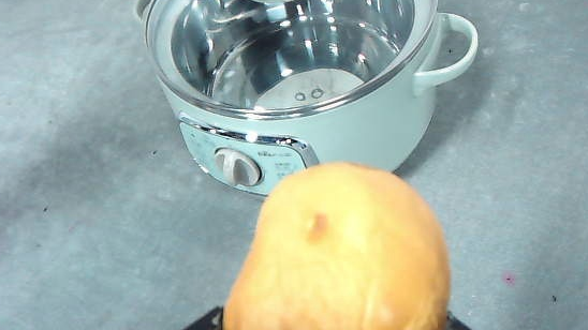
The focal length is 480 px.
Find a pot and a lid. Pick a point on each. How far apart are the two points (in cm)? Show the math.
Pot: at (287, 77), depth ≈ 51.5 cm
Lid: at (238, 56), depth ≈ 48.8 cm
Difference in the image plane ≈ 4.8 cm
Depth difference = 51.5 − 48.8 = 2.7 cm
Distance = √(difference in the image plane² + depth difference²) = √(4.8² + 2.7²) = 5.5 cm
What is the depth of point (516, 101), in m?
0.491
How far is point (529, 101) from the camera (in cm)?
48.9
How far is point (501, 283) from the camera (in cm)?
40.1
